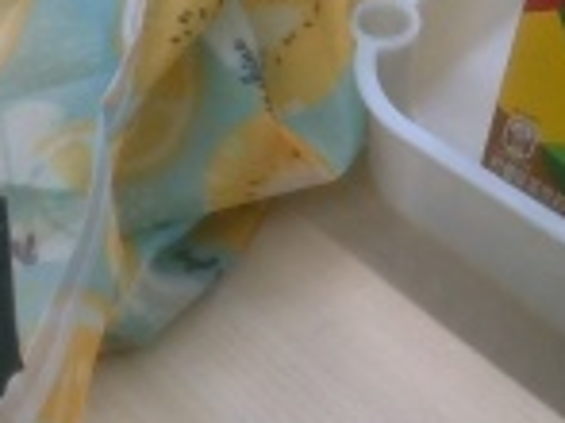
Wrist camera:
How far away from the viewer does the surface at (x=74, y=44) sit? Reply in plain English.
In camera coordinates, the surface at (x=74, y=44) has a depth of 158 millimeters.
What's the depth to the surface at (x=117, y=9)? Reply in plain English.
In this image, the depth of the surface at (x=117, y=9) is roughly 156 millimeters.
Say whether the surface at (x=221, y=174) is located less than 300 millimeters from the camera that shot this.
Yes.
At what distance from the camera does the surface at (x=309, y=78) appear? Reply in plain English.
From where the picture was taken, the surface at (x=309, y=78) is about 196 millimeters away.
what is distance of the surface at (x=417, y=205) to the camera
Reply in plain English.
The surface at (x=417, y=205) has a depth from the camera of 201 millimeters.
